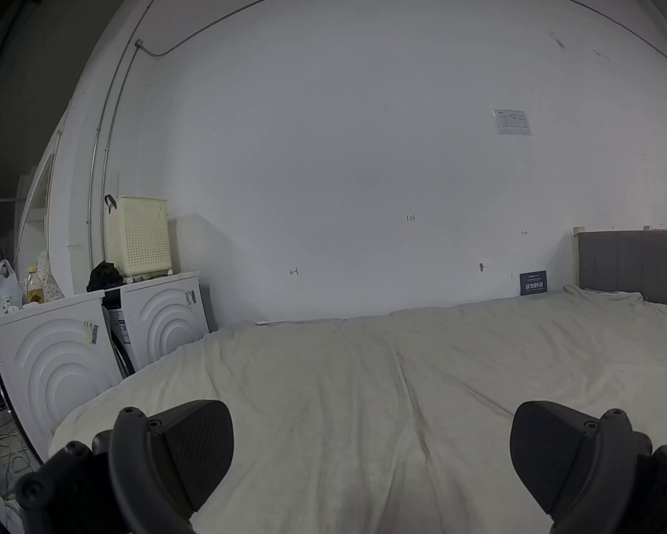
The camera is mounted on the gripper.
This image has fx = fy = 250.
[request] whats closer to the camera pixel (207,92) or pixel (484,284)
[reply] pixel (484,284)
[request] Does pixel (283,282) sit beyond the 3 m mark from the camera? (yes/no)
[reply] no
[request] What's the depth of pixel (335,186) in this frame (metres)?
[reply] 1.26 m
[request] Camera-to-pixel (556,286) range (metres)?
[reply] 0.99 m
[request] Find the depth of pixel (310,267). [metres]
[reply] 1.32 m
